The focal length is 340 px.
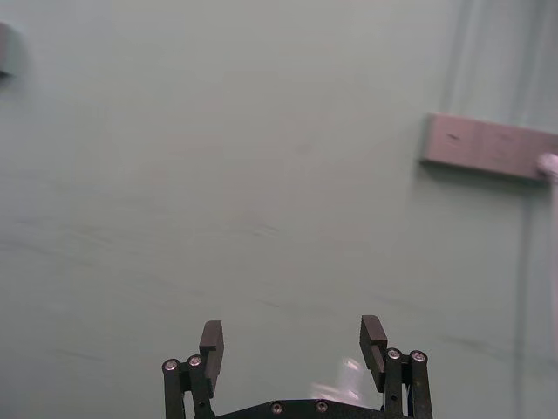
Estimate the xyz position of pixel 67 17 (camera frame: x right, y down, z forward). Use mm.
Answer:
(-418, -384, 676)

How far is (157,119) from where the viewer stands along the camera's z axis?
2.166 feet

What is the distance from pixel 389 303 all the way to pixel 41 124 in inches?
29.82

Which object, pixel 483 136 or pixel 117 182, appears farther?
pixel 117 182

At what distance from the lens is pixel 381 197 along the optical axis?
0.636m

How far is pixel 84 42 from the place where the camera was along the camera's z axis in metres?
0.673

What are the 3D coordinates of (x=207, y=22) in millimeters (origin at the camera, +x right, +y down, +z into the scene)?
(-135, -364, 660)

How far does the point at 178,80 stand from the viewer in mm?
660

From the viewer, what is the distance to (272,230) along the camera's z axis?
0.642 m

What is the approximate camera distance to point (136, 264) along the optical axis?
0.659 metres

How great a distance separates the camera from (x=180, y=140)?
656mm

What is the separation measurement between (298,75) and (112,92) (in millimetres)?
363

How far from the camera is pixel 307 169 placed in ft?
2.111

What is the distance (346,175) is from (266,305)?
28.5cm

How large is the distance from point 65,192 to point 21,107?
196mm

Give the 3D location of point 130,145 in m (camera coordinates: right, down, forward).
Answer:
(-0.285, -0.126, 0.662)

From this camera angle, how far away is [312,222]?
63.9 centimetres

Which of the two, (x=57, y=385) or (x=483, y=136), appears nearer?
(x=483, y=136)

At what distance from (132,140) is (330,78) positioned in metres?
0.399

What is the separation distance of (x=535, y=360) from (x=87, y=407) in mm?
848
